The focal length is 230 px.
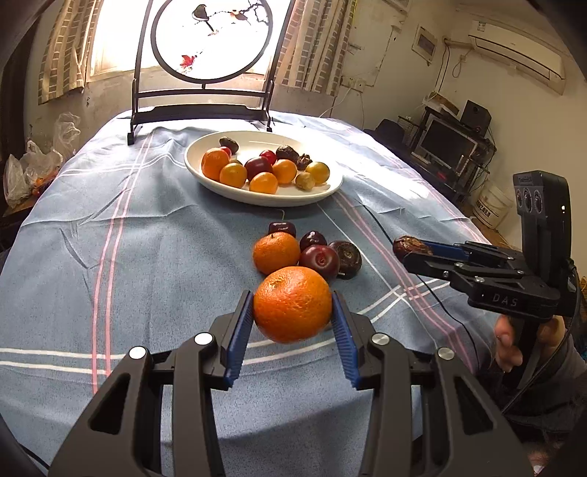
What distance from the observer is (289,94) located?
111.9 cm

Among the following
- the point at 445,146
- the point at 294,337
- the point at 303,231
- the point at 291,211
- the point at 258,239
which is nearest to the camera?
the point at 294,337

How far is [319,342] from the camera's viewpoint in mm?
174

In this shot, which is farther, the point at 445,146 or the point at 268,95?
the point at 445,146

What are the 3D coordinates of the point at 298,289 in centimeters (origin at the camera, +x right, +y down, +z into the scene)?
(0.4, 2.3, 10.5)

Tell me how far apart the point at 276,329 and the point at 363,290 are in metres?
0.152

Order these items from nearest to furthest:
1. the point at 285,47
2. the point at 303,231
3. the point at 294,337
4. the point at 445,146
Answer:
the point at 294,337 → the point at 303,231 → the point at 285,47 → the point at 445,146

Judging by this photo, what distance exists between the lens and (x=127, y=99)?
77.1cm

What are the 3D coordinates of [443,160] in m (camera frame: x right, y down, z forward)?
(1.107, -0.583, 1.297)

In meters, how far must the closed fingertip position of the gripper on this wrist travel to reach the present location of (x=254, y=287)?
0.075

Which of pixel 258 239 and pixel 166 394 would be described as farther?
pixel 258 239

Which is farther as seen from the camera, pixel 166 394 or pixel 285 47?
pixel 285 47

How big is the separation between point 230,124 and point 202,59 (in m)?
0.213

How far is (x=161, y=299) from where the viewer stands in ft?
0.541

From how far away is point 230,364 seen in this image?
0.068 meters

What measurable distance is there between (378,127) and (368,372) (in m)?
1.587

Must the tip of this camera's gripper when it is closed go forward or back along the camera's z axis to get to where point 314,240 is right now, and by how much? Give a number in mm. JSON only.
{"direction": "forward", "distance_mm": 100}

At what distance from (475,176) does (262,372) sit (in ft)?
5.273

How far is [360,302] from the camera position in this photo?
215 millimetres

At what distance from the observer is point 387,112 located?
1377 mm

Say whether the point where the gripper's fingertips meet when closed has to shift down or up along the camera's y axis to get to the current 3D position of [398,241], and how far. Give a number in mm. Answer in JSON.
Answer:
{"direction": "up", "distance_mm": 34}

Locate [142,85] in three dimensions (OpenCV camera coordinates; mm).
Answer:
(-767, -804, 763)

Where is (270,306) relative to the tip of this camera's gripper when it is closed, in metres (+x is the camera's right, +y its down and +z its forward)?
(-0.009, -0.004, -0.028)

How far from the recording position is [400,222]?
35.6 centimetres

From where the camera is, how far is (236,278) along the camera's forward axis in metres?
0.201

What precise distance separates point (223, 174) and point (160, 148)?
0.199 metres

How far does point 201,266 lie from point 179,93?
1.520ft
